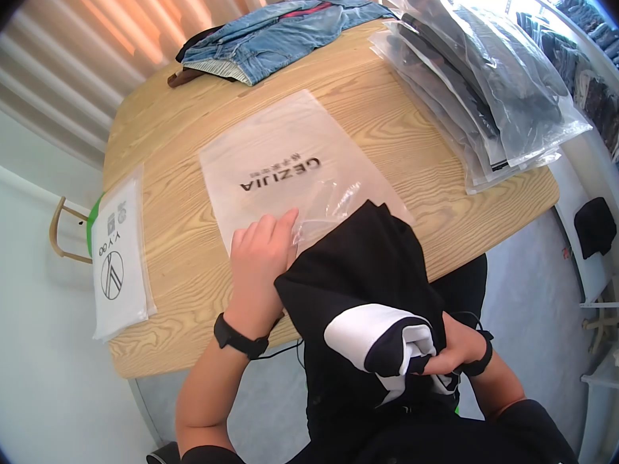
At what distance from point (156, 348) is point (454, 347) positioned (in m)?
0.547

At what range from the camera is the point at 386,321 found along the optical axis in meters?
0.156

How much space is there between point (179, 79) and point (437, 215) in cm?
86.8

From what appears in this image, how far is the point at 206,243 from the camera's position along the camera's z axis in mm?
443

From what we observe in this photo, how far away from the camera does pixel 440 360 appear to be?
212mm

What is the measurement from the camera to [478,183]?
13.40 inches

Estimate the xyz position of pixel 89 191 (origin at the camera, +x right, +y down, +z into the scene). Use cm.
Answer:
(-148.7, -29.4, 112.5)

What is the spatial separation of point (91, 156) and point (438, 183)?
1.876m

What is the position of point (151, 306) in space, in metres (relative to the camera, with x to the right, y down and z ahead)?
(-0.343, 0.158, 0.432)

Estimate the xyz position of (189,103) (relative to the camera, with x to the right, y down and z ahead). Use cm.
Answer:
(-36.7, -39.8, 60.6)

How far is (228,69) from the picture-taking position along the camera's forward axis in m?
0.587

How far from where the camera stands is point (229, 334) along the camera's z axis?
0.246 meters

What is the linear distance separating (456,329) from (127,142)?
1005 mm

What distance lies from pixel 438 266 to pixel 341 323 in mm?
263

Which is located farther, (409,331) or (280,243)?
(280,243)

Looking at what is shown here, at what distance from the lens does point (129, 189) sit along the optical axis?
1.826ft

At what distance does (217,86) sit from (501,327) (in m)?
1.505

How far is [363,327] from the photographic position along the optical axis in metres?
0.152

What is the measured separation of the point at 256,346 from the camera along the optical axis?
0.260 metres
